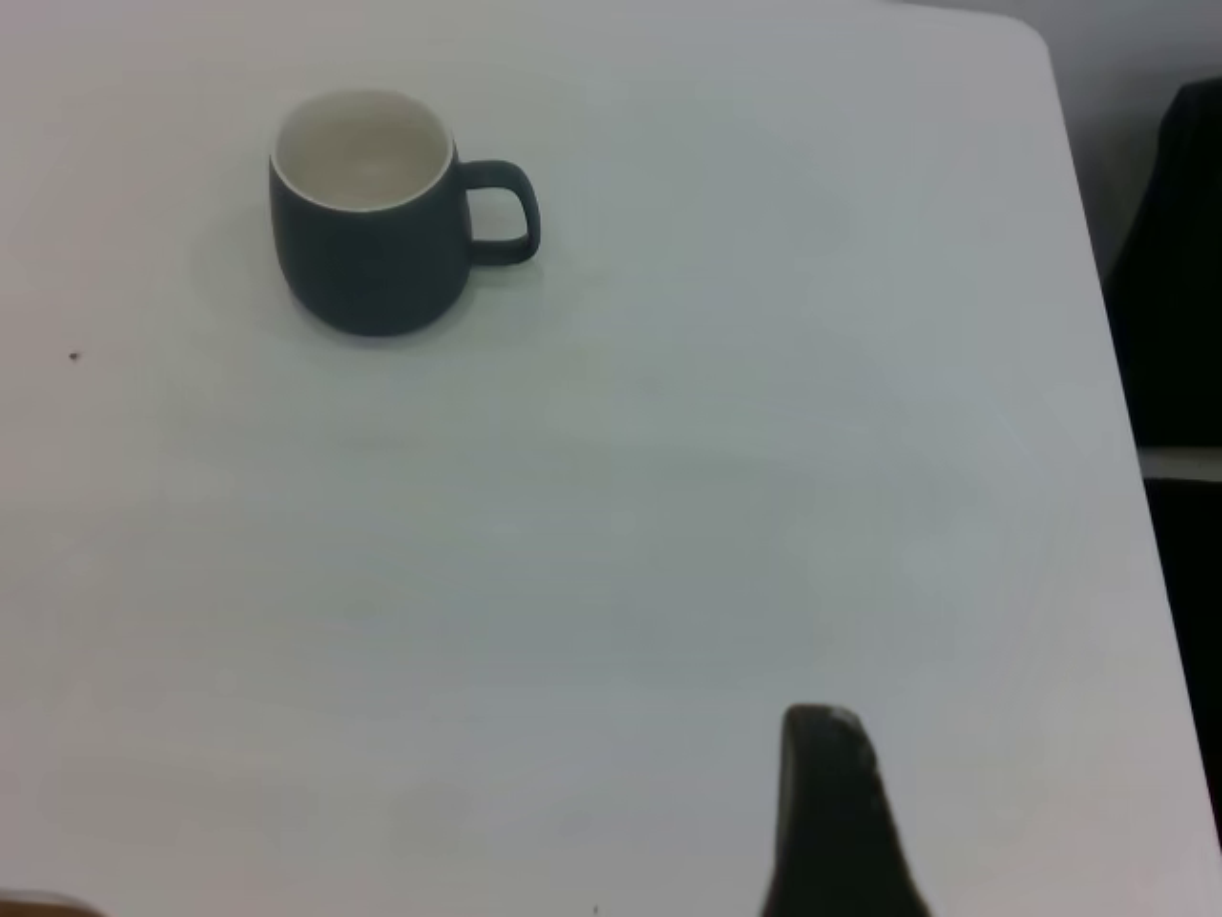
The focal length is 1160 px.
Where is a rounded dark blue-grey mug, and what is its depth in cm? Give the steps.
Position in the image: (371, 182)
Opposite edges: (320, 98), (453, 301)
Span in the image = sqrt((453 - 320)^2 + (301 - 98)^2) = 243 px
True span ≈ 11.1 cm
Depth = focal length * true span / span in the image = 1160 * 11.1 / 243 = 53.0 cm
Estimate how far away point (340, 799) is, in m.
0.46
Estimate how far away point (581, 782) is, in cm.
46.9
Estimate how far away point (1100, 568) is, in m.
0.54
